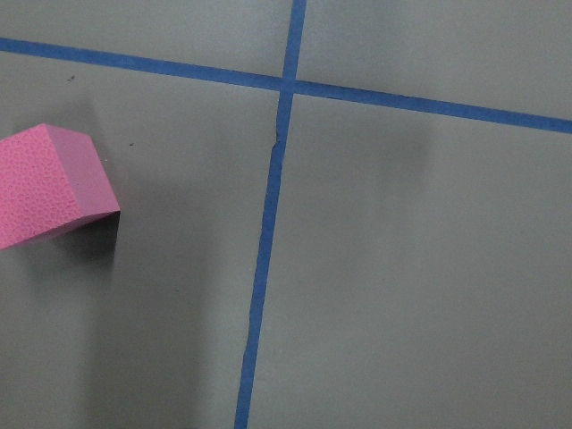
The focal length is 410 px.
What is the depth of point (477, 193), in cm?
31.8
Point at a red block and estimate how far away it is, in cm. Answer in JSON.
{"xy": [46, 182], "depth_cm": 24.8}
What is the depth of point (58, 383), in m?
0.315
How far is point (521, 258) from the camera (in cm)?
32.2
